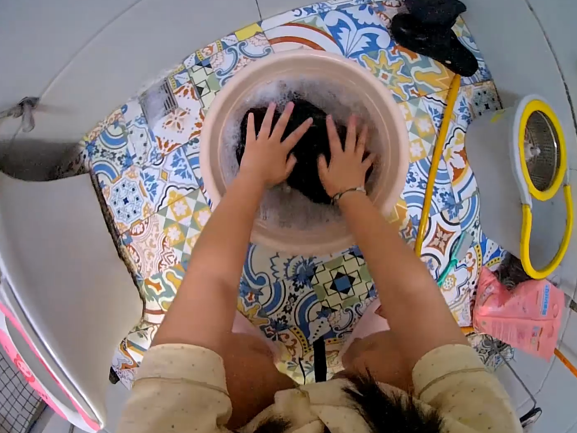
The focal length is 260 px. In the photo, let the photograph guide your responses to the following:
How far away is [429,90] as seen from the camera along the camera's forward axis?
53.3cm

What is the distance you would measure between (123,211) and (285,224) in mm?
483

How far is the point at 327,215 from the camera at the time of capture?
52.3cm

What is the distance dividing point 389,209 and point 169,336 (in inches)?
16.87

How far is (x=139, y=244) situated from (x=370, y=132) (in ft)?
2.210

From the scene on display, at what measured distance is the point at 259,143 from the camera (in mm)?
459

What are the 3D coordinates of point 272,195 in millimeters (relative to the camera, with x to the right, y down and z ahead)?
(-33, -43, 515)

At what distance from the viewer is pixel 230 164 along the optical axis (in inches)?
19.64

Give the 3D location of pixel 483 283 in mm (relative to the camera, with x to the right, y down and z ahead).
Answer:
(613, 202, 603)

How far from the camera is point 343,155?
0.456 m

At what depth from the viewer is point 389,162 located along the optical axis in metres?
0.472

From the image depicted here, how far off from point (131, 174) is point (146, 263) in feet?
0.859

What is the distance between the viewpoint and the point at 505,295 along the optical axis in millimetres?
544

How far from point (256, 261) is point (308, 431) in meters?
0.487

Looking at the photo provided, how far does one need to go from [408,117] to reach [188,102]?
1.814ft

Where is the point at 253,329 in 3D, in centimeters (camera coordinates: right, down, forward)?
(-10.0, 31.3, 65.2)

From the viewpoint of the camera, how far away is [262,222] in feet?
1.739

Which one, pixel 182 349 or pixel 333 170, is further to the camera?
pixel 333 170

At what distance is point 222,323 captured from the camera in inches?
9.80
